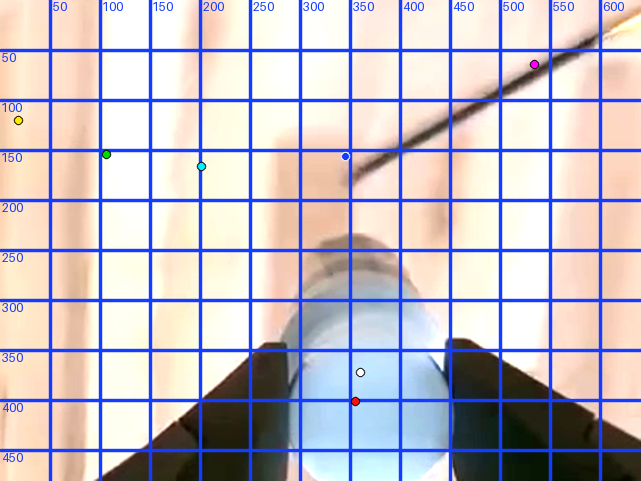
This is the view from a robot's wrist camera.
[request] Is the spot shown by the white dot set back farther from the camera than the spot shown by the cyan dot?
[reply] no
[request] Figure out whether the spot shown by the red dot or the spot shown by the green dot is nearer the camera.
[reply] the spot shown by the red dot
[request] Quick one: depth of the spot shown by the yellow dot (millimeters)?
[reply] 308 millimeters
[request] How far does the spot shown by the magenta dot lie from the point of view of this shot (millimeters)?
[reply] 283 millimeters
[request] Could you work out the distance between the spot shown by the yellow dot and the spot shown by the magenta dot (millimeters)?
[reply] 247 millimeters
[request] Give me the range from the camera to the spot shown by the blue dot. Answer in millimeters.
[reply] 295 millimeters
